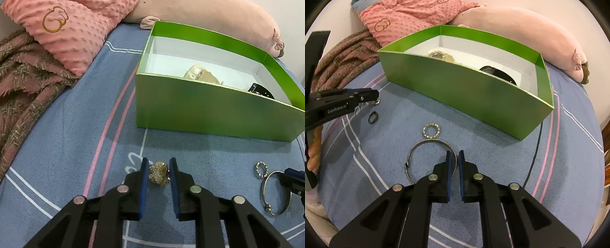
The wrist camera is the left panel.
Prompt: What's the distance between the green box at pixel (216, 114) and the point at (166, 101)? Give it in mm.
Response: I'd say 54 mm.

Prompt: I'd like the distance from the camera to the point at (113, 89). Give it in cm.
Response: Its depth is about 20.4 cm.

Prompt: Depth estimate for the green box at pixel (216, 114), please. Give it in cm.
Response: About 13.7 cm from the camera.

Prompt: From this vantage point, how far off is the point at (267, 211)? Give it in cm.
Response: It's about 10.5 cm away.

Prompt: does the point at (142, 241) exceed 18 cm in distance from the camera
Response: no

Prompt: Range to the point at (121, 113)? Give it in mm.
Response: 178 mm, roughly.

